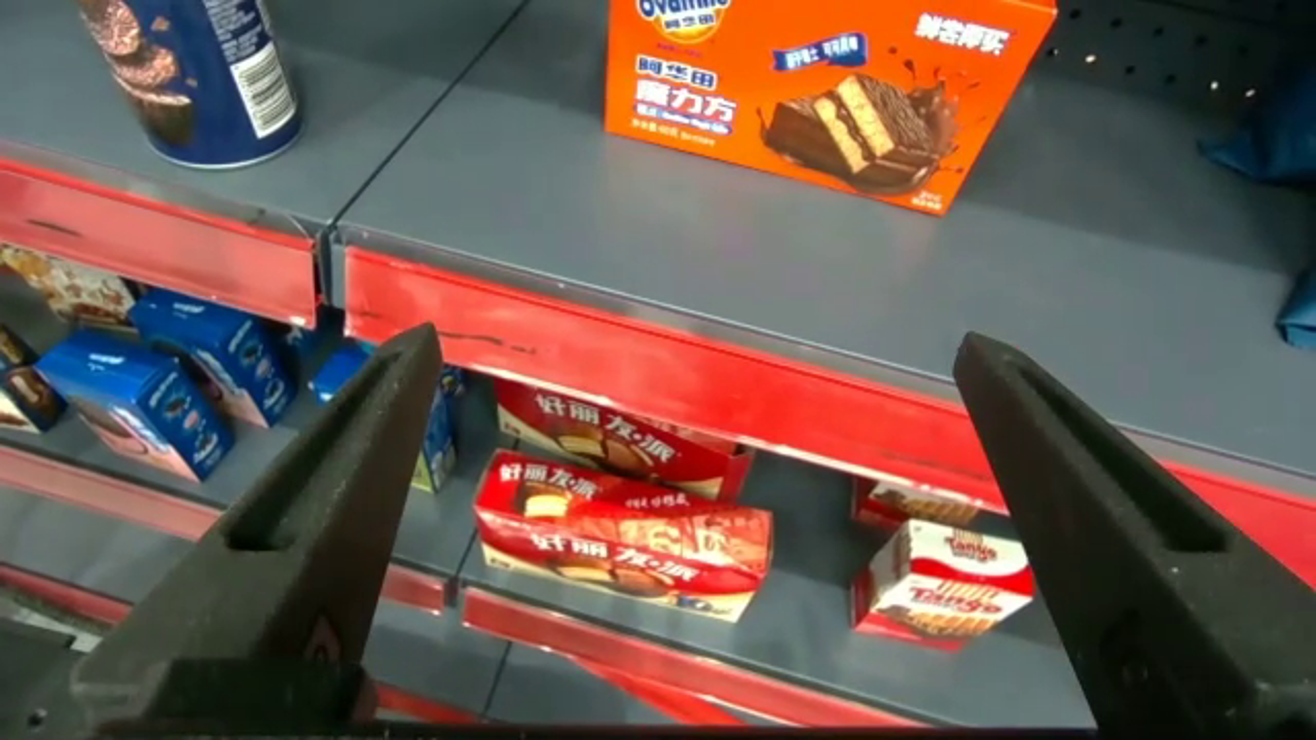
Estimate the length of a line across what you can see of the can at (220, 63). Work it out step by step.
True size ≈ 6.0 cm
Edges: (127, 95), (275, 45)
Apparent size = √((275 - 127)² + (95 - 45)²) = 156 px
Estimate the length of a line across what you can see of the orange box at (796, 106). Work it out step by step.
True size ≈ 17.5 cm
Edges: (607, 106), (1004, 106)
Apparent size = 1004 - 607 = 397 px
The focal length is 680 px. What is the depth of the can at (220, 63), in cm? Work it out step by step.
Depth = focal length · true size / apparent size = 680 · 6.0 / 156 = 26.2 cm
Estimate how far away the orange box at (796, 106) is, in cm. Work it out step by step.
Depth = focal length · true size / apparent size = 680 · 17.5 / 397 = 30.0 cm
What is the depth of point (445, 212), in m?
0.295
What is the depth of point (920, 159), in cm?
31.1
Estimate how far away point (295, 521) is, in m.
0.081
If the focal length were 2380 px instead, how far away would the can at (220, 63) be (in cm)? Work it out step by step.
Depth = focal length · true size / apparent size = 2380 · 6.0 / 156 = 91.5 cm
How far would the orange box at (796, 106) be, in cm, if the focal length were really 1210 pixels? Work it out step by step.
Depth = focal length · true size / apparent size = 1210 · 17.5 / 397 = 53.3 cm
